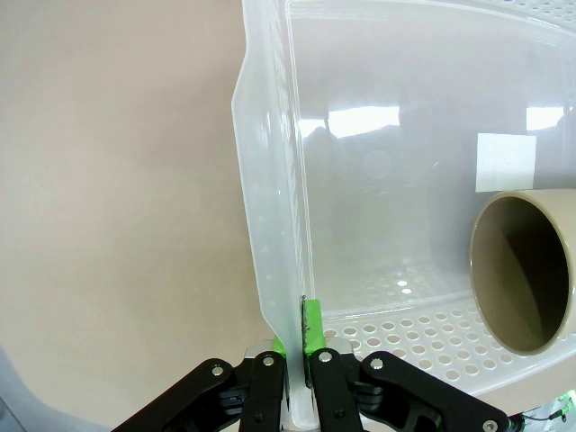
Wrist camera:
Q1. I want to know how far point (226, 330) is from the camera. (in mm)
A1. The depth is 238 millimetres.

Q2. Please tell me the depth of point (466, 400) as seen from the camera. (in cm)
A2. Around 7.2 centimetres.

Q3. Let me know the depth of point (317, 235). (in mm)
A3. I'd estimate 183 millimetres.

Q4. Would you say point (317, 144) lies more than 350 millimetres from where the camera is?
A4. No.

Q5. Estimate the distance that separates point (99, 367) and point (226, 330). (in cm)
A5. Estimated: 17.1 centimetres.

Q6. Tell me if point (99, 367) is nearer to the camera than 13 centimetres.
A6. No.

